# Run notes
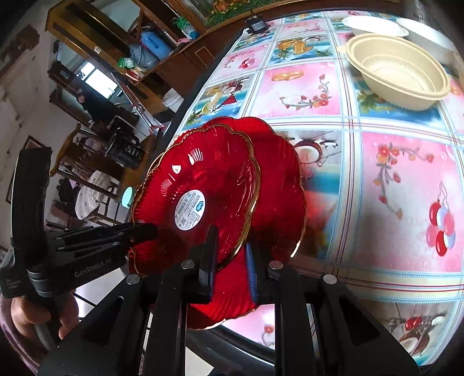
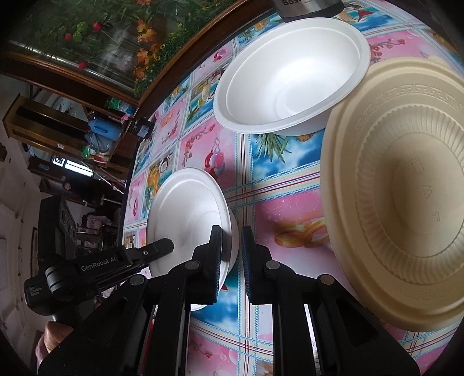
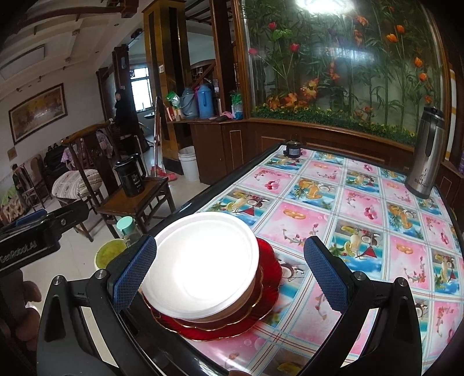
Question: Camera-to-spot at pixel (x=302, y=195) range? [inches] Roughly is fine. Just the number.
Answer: 17

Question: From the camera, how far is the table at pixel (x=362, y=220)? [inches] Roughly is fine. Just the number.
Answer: 13

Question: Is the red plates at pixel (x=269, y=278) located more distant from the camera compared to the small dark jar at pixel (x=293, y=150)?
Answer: No.

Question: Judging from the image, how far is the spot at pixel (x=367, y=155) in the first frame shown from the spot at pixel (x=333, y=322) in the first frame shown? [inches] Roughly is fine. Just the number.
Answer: 6

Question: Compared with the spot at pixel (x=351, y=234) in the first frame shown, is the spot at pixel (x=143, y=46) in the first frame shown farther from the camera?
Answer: Yes.

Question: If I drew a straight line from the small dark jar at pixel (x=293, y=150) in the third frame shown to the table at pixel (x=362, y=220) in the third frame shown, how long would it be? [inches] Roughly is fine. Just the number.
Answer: 15

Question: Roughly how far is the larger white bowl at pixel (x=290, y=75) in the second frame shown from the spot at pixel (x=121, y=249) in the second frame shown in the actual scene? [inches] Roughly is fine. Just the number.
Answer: 10

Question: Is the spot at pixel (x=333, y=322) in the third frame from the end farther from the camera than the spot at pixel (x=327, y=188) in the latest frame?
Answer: No.

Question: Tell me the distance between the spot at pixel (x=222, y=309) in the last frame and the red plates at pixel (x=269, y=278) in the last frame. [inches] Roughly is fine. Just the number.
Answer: 4

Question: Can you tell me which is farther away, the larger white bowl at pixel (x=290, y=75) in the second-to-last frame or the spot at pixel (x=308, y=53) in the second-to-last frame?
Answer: larger white bowl at pixel (x=290, y=75) in the second-to-last frame

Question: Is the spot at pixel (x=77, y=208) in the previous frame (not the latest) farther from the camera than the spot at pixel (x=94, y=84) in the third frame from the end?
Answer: Yes.

